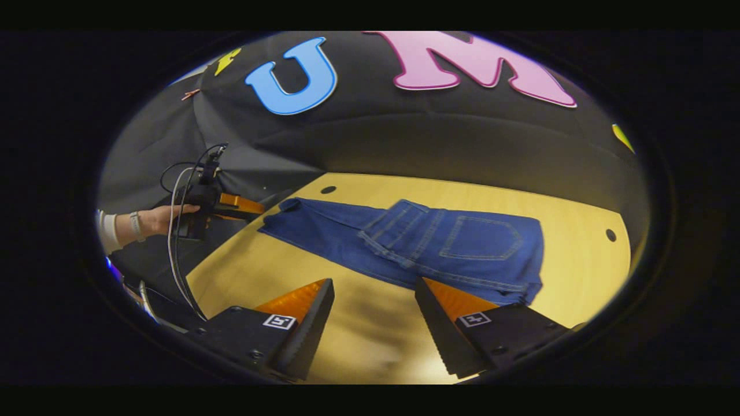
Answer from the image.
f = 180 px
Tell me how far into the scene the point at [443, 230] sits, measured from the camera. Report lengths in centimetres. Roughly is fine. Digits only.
28
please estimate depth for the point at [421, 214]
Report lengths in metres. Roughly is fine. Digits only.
0.32
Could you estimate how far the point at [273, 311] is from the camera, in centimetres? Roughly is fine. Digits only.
8
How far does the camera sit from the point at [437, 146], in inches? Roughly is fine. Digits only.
13
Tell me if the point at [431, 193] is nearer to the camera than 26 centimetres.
No
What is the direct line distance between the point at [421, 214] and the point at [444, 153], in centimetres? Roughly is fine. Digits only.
17
